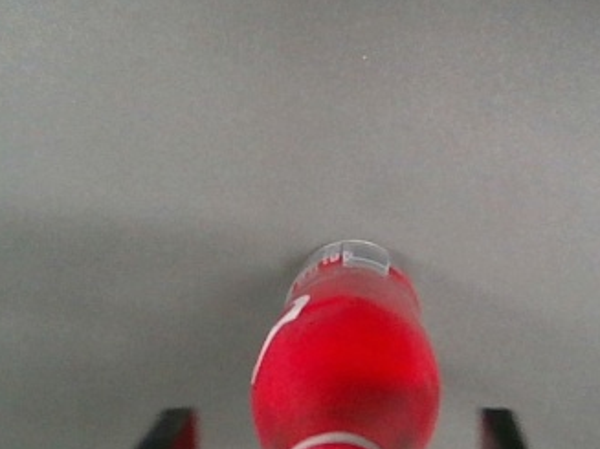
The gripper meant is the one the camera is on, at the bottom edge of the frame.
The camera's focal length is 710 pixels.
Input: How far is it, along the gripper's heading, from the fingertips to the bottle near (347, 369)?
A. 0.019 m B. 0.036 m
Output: A.
